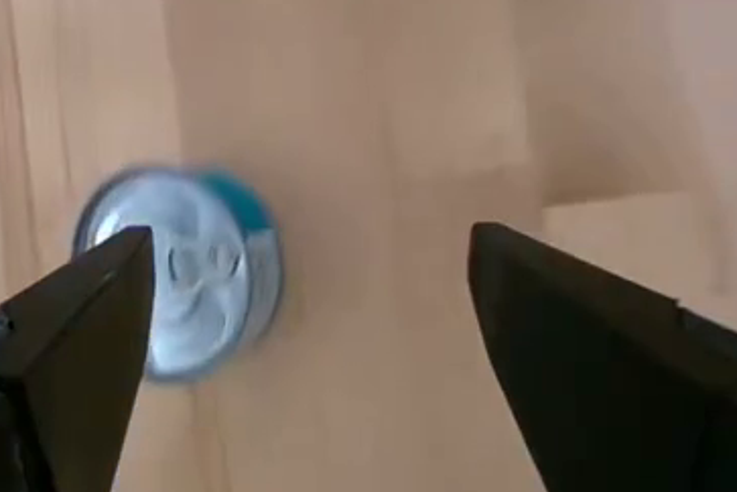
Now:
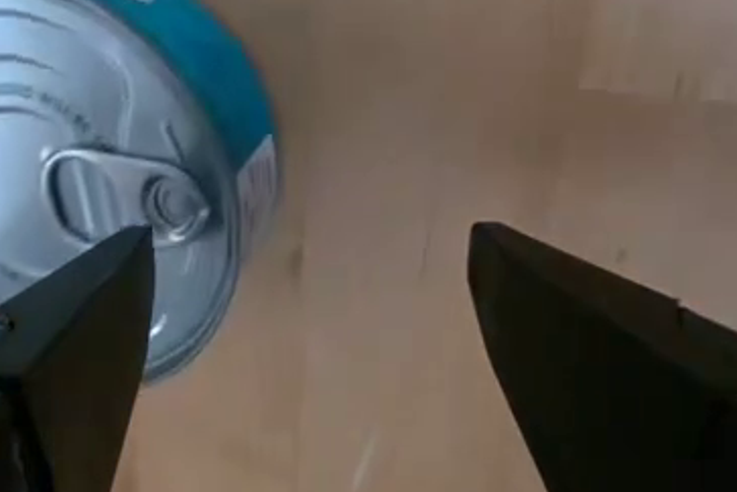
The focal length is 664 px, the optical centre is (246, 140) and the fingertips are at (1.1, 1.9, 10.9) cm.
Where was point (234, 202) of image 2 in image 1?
[248, 254]
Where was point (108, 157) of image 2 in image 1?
[193, 244]
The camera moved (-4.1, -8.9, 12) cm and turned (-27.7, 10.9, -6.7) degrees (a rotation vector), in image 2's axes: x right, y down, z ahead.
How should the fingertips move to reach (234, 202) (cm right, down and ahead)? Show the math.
In image 1: (248, 254)
Lens distortion: small
With the camera's turn undone = (248, 254) rotated by (27.7, -10.9, 6.7) degrees = (121, -85)
Parallax in y = -85 − 202 = -287 px
Pixels from centre = -85 − 140 = -225 px
Depth = (focal length × move down − pixels from centre × move ahead) ÷ parallax = (664 × (-8.9) − (-225) × 12) ÷ (-287) = (-5909.6 − (-2700)) ÷ (-287) = -3209.6 ÷ (-287) = 11.2 cm
Right of the camera = (x − centre x) × depth ÷ focal length = (234 − 246) × 11.2 ÷ 664 = -0.2 cm
Down from the camera = (y − centre y) × depth ÷ focal length = (202 − 140) × 11.2 ÷ 664 = 1.0 cm
Offset = (right, down, depth) − fingertips = (-0.2, 1.0, 11.2) − (1.1, 1.9, 10.9) = (-1.3, -0.9, 0.3) cm
Is that point where the fingertips would close? maybe
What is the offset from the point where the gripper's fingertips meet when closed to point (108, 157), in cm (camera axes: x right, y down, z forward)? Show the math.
In image 1: (193, 244)
Lens distortion: small
With the camera's turn undone = (193, 244) rotated by (27.7, -10.9, 6.7) degrees = (62, -104)
Parallax in y = -104 − 157 = -261 px
Pixels from centre = -104 − 140 = -244 px
Depth = (focal length × move down − pixels from centre × move ahead) ÷ parallax = (664 × (-8.9) − (-244) × 12) ÷ (-261) = (-5909.6 − (-2928)) ÷ (-261) = -2981.6 ÷ (-261) = 11.4 cm
Right of the camera = (x − centre x) × depth ÷ focal length = (108 − 246) × 11.4 ÷ 664 = -2.4 cm
Down from the camera = (y − centre y) × depth ÷ focal length = (157 − 140) × 11.4 ÷ 664 = 0.3 cm
Offset = (right, down, depth) − fingertips = (-2.4, 0.3, 11.4) − (1.1, 1.9, 10.9) = (-3.5, -1.6, 0.5) cm
Is that point where the fingertips would close? maybe
